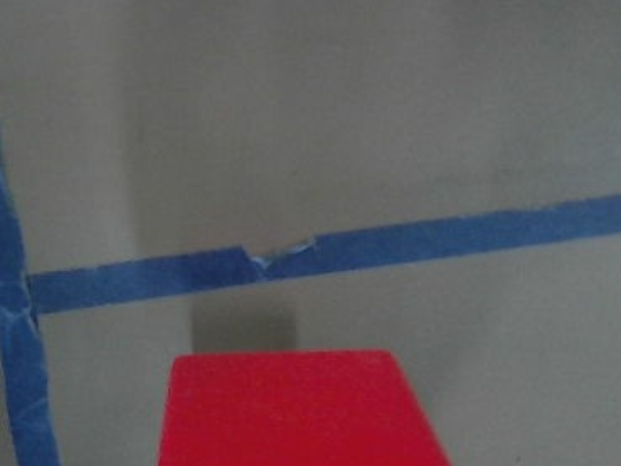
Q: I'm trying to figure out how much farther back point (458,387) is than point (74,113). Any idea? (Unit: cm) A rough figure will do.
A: 4 cm
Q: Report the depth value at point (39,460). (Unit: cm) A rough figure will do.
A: 18 cm
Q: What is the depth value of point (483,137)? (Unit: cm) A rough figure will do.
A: 18 cm
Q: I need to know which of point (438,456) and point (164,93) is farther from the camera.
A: Point (164,93)
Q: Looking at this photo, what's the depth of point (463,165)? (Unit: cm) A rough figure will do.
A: 18 cm
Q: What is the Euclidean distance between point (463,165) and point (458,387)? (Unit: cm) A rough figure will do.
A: 6 cm
